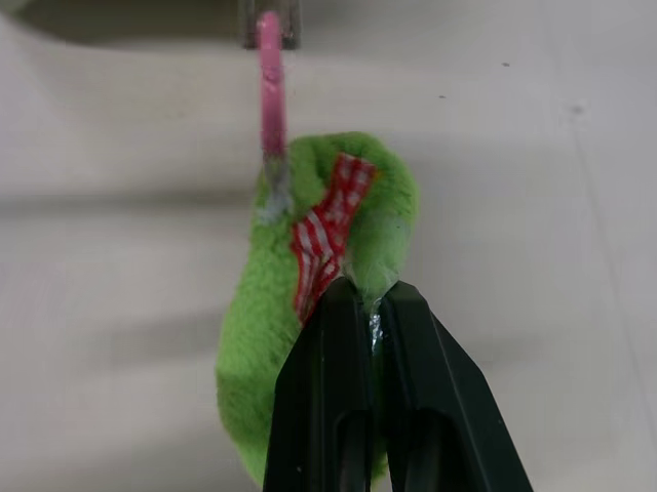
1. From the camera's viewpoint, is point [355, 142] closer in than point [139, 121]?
yes
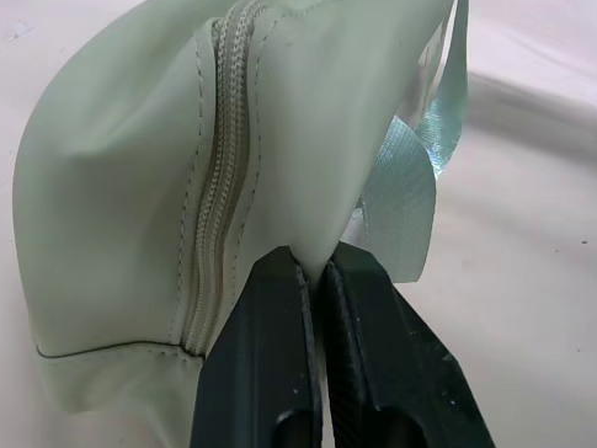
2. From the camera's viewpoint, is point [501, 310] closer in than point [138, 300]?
no
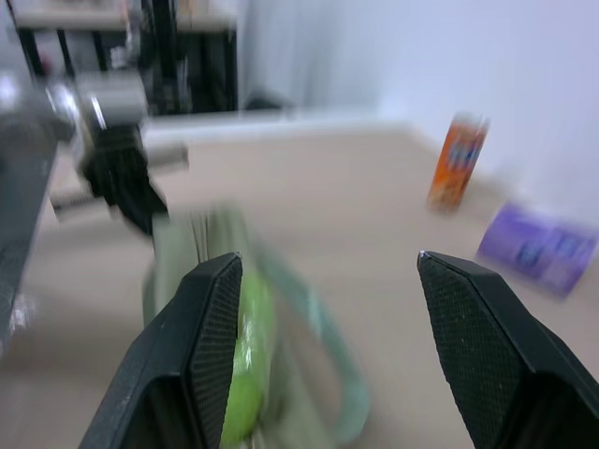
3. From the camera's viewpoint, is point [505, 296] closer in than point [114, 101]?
yes
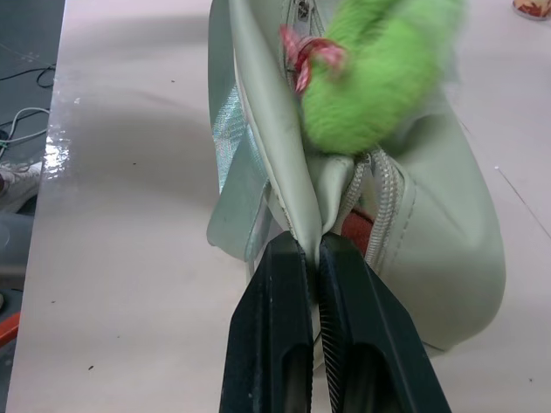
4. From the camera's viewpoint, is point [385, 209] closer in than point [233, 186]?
yes
